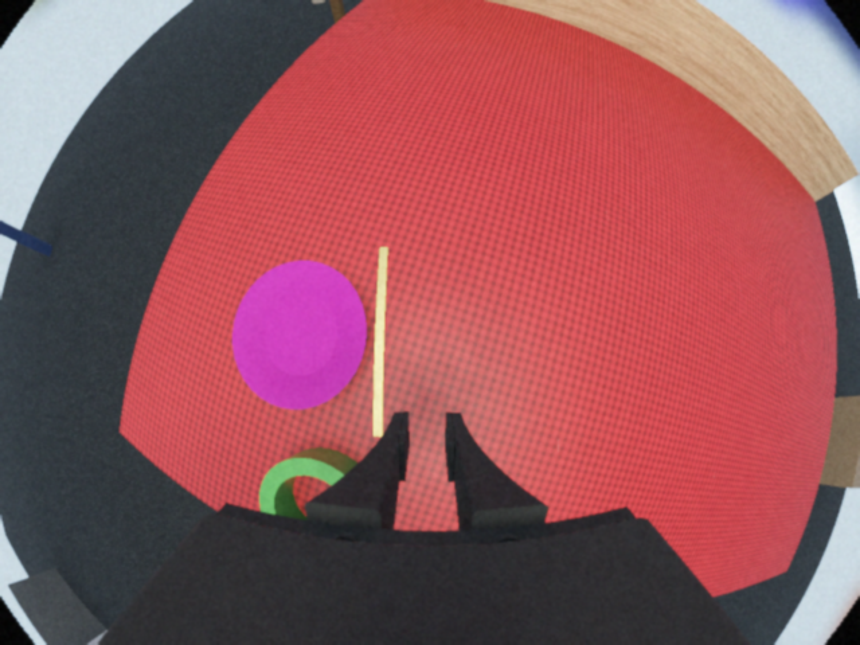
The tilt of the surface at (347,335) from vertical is 63 deg.
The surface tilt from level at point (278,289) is 27 deg.
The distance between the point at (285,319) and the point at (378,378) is 12 centimeters.
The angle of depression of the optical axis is 80 deg.
